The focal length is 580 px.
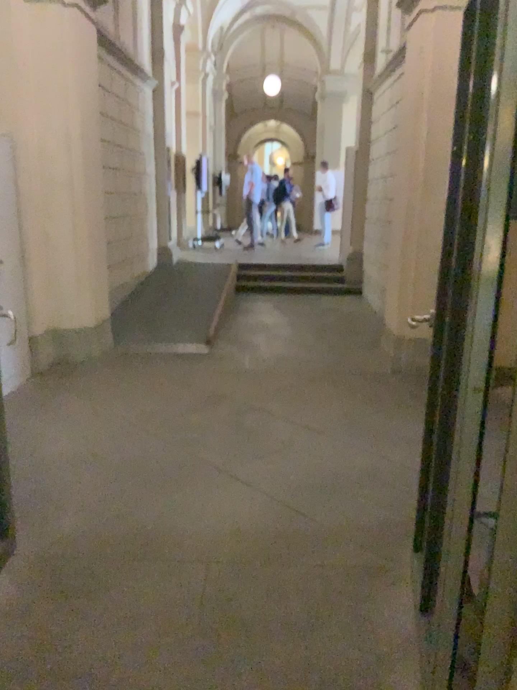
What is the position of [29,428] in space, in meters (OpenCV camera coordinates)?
(-1.44, 0.57, 3.66)

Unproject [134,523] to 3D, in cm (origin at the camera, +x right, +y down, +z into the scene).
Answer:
(-56, 85, 266)

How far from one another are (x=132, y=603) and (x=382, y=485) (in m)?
1.46

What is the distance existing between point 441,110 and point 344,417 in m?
2.58

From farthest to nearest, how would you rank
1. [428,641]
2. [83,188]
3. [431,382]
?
[83,188]
[431,382]
[428,641]

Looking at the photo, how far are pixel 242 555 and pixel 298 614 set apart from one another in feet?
1.35

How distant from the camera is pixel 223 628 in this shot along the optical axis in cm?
203

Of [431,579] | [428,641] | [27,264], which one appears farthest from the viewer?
[27,264]

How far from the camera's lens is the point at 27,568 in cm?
233

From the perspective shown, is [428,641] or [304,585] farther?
[304,585]

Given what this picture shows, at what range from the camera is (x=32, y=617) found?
2.07 meters

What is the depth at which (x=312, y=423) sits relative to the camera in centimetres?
389

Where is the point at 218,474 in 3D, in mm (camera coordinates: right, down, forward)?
(-214, 743, 3154)

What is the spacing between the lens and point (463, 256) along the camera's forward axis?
1488 mm

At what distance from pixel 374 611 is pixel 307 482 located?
1.00m

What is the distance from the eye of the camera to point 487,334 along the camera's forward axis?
1.38m

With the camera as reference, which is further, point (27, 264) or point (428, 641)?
point (27, 264)

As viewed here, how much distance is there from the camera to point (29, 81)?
14.4 ft

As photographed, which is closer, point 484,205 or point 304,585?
point 484,205

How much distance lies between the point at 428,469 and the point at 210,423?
6.72 feet

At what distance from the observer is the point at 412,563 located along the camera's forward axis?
7.73 feet

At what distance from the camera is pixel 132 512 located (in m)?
2.76

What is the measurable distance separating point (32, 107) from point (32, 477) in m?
2.89
